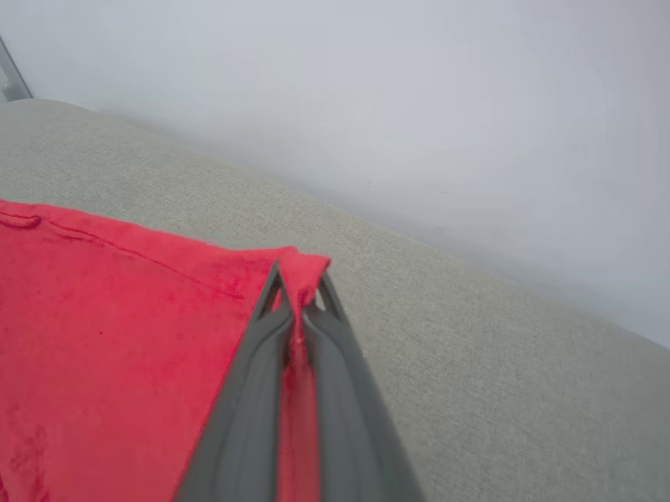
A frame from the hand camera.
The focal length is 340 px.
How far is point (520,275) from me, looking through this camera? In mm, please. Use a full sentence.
Seen from the camera, point (520,275) lies at a depth of 541 mm.
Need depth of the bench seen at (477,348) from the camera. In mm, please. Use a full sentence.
From the lens, the bench seen at (477,348) is about 322 mm away.
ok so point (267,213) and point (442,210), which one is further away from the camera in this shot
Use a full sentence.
Measured from the camera, the farther of point (267,213) and point (442,210) is point (442,210).
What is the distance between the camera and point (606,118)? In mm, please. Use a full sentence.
Point (606,118) lies at roughly 371 mm from the camera.
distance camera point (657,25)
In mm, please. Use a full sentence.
The photo places point (657,25) at a depth of 309 mm.
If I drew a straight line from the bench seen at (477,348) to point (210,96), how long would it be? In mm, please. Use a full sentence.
The bench seen at (477,348) and point (210,96) sit about 551 mm from each other.
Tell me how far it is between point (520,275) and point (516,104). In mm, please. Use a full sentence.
From point (520,275) to point (516,104) it is 259 mm.
